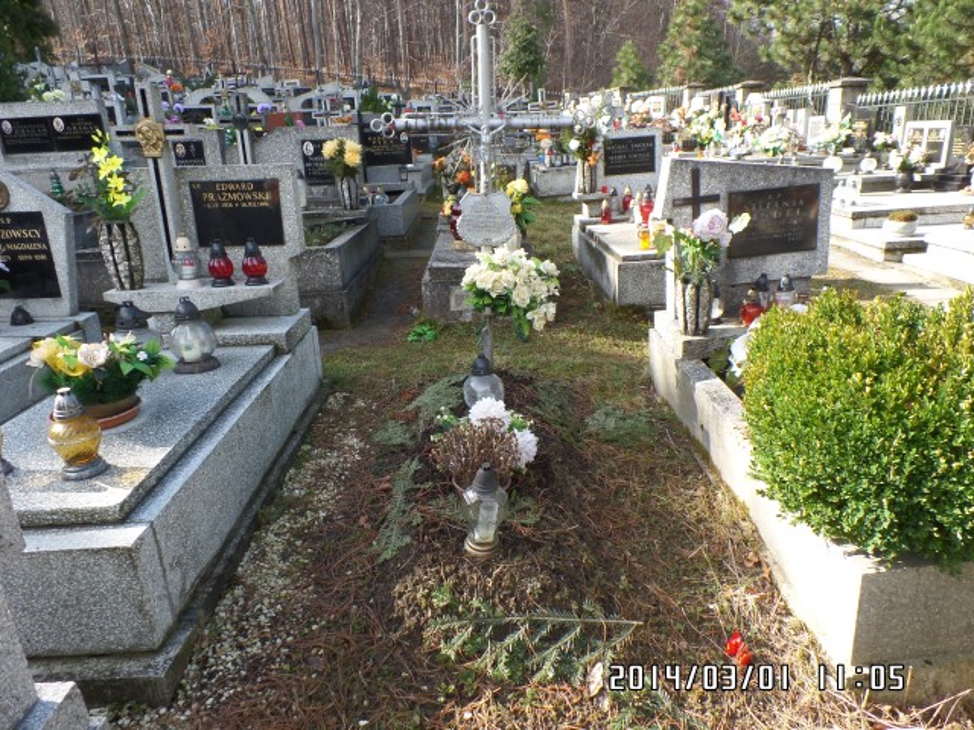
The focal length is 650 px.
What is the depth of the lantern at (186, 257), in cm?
312.5
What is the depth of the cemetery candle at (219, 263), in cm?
323.6
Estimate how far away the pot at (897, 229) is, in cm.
605.1
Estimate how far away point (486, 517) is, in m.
2.014
